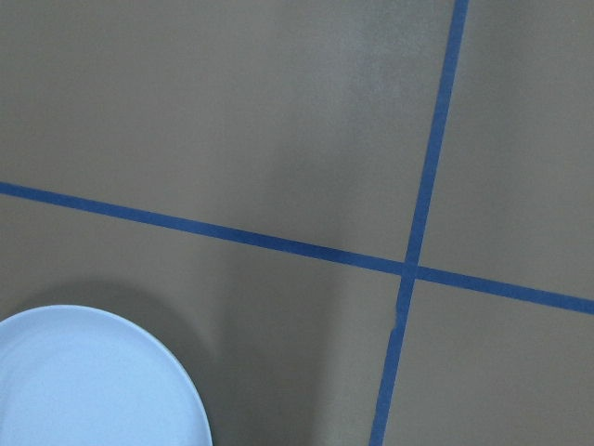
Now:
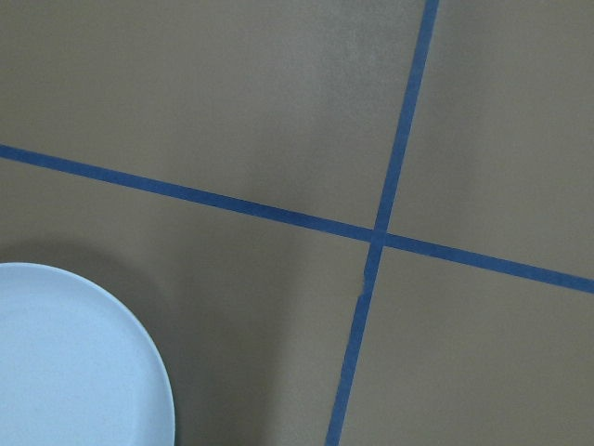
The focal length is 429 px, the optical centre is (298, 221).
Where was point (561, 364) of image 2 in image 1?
out of view
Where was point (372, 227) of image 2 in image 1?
[403, 260]
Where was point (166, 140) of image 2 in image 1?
[198, 181]
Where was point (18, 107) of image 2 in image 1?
[58, 154]
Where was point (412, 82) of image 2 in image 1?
[438, 113]
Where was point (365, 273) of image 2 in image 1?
[396, 306]
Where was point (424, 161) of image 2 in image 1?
[453, 192]
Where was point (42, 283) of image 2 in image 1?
[85, 323]
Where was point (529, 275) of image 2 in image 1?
[567, 305]
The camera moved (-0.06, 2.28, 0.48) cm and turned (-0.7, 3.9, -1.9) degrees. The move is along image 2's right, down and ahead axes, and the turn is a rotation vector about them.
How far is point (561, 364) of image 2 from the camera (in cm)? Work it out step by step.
Match in image 1: out of view, so can't triangulate
Estimated depth ~ 31.4 cm
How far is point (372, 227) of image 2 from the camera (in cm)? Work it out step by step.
Match in image 1: (403, 260)
Lens distortion: small
Corrected for the turn = (403, 260) rotated by (0.7, -3.9, 1.9) degrees = (371, 257)
Disparity in y = 257 - 227 = 30 px
Pixels from centre = 257 - 221 = 36 px
Depth = (focal length * move down - pixels from centre * move ahead) / disparity = (429 * 2.28 - 36 * 0.48) / 30 = (978.12 - 17.28) / 30 = 960.84 / 30 = 32.0 cm
